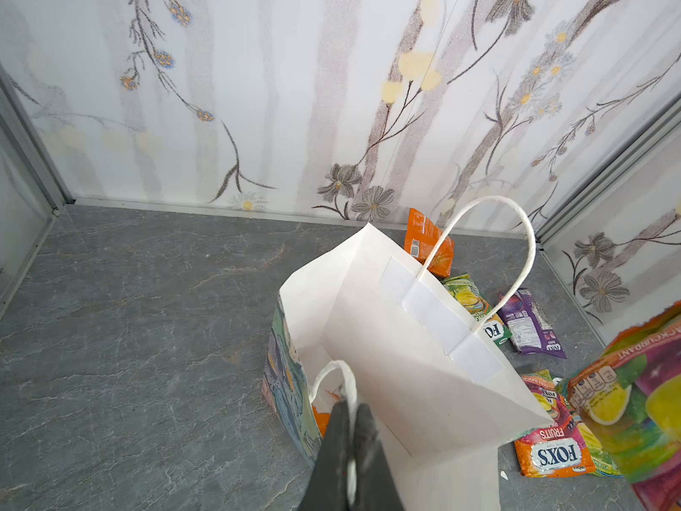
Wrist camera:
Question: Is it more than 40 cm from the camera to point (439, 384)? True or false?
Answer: false

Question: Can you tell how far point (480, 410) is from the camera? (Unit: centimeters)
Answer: Looks like 24.3 cm.

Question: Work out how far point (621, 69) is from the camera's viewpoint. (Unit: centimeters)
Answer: Around 50.2 cm.

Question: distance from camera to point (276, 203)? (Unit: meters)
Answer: Roughly 0.613 m from the viewpoint.

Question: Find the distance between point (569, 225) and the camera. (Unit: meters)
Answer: The camera is 0.750 m from point (569, 225).

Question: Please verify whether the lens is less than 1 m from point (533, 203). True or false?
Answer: true

